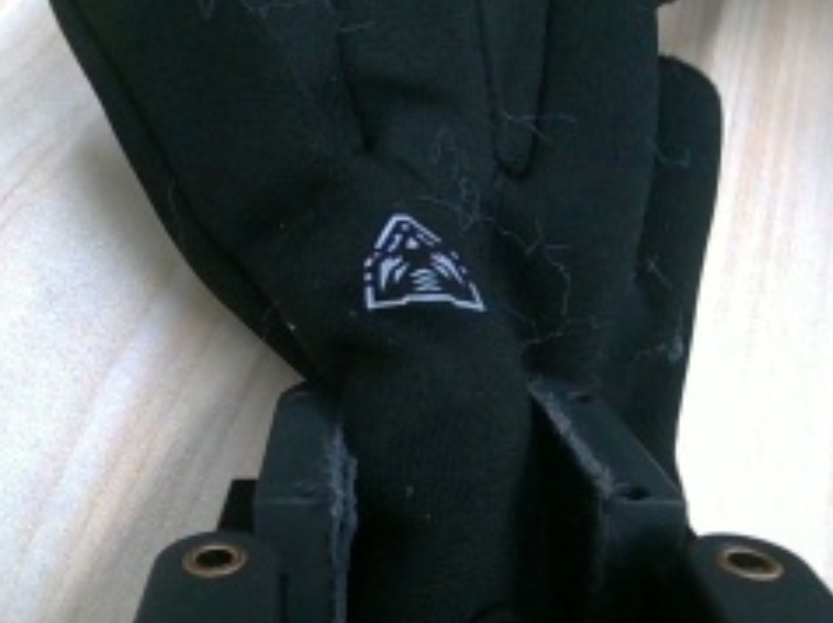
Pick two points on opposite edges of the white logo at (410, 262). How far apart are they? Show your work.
Actual size ≈ 1.1 cm
Endpoints: (369, 262), (460, 262)
Size in pixels = 460 − 369 = 91 px
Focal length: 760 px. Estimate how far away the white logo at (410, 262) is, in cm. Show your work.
Distance = focal length × actual size ÷ size in pixels = 760 × 1.1 ÷ 91 = 9.2 cm
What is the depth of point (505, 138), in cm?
11.5
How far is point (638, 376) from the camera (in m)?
0.117
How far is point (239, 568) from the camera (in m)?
0.068
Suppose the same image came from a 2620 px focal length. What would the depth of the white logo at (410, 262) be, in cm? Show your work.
Distance = focal length × actual size ÷ size in pixels = 2620 × 1.1 ÷ 91 = 31.7 cm
